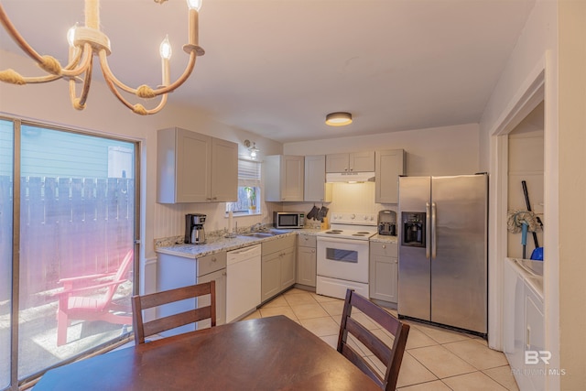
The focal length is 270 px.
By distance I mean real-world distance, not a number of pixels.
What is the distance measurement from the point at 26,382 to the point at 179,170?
2.00 m

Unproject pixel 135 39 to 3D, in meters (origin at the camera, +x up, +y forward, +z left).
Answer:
(0.99, 1.74, 1.01)

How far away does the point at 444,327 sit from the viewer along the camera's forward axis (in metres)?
3.02

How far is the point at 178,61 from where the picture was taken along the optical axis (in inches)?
78.7

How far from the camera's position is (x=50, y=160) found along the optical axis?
2.19 metres

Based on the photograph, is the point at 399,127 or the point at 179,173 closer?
the point at 179,173

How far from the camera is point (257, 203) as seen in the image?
4480 millimetres

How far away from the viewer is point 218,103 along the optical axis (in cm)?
295

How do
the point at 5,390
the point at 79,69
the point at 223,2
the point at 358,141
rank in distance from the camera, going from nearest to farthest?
the point at 79,69
the point at 223,2
the point at 5,390
the point at 358,141

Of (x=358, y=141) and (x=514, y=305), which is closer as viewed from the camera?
(x=514, y=305)

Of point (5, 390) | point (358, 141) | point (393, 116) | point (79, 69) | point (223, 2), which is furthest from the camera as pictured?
point (358, 141)

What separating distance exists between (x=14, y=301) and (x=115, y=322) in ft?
2.94

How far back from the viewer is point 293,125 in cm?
382

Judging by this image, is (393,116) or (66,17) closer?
(66,17)

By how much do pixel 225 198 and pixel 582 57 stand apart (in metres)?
3.08

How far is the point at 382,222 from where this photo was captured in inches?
160

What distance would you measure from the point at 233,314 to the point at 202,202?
129 cm

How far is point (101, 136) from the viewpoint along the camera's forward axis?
2.51 metres

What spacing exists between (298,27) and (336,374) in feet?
5.85

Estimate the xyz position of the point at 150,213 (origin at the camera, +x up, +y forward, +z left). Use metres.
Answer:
(-0.19, 2.81, 1.47)

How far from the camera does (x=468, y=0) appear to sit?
4.60 feet

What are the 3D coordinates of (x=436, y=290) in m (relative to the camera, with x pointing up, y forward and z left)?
(-1.05, 3.02, -1.59)

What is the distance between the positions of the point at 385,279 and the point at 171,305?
2.53m
